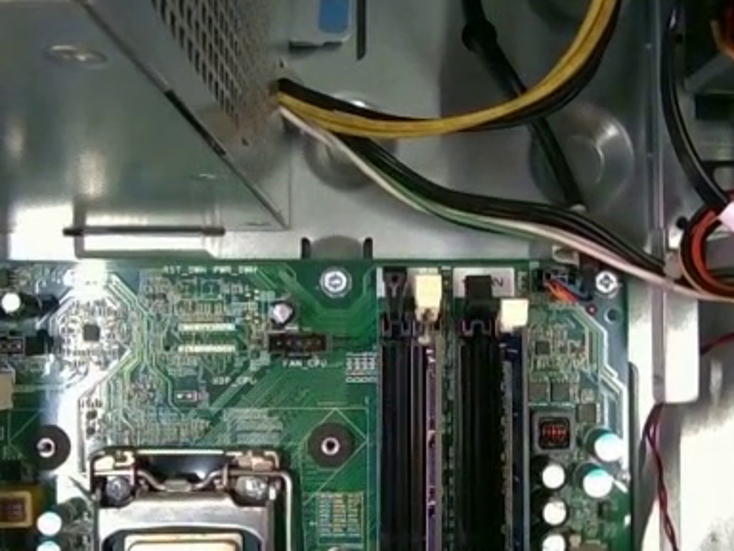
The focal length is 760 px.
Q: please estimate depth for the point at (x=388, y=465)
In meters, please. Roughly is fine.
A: I'd estimate 0.20 meters.
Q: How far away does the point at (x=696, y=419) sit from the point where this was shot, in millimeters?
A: Approximately 216 millimeters.
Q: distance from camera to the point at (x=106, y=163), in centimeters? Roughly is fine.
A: About 13 centimeters from the camera.
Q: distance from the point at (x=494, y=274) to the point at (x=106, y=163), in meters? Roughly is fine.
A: Roughly 0.11 meters.
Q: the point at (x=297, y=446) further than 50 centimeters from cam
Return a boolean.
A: false
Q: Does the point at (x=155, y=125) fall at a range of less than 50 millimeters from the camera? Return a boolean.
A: false
